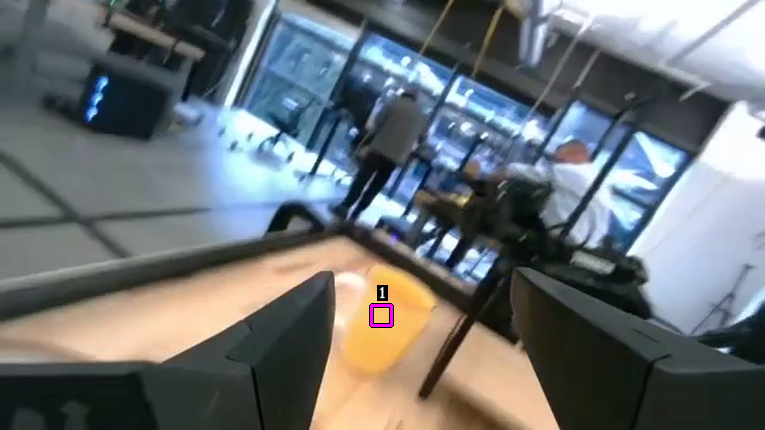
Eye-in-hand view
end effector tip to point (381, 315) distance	31 centimetres
